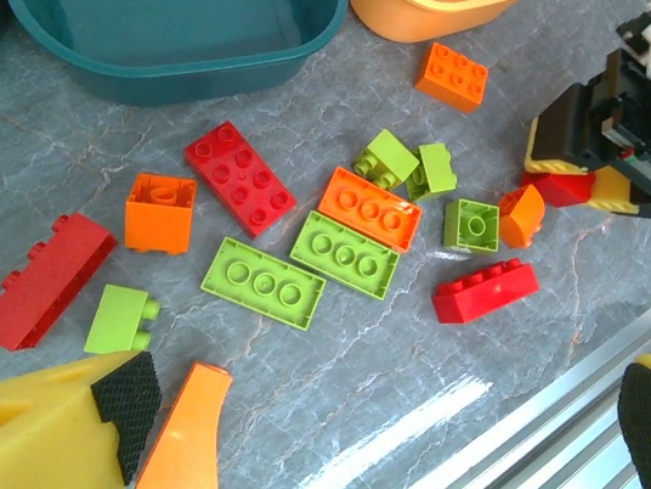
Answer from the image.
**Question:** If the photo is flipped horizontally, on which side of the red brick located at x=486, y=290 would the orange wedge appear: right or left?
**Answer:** Right

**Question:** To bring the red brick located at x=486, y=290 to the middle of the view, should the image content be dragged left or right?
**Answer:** Left

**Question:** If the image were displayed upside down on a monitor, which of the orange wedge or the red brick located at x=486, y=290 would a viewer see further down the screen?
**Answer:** The red brick

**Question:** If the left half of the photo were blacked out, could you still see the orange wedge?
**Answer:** No

